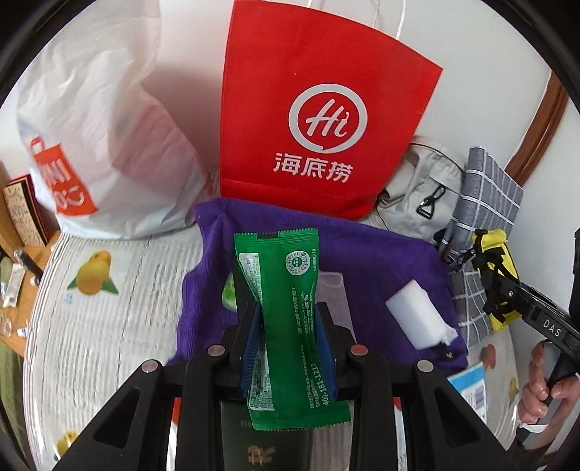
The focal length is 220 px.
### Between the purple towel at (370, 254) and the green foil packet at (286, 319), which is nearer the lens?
The green foil packet, I think.

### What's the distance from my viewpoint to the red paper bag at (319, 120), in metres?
I'd say 0.202 m.

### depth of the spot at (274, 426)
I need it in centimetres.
Maybe 9.5 cm.

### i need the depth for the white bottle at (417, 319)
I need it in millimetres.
It's about 216 mm away.

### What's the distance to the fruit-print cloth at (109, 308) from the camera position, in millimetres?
188 mm or so.

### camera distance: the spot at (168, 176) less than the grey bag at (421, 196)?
Yes.

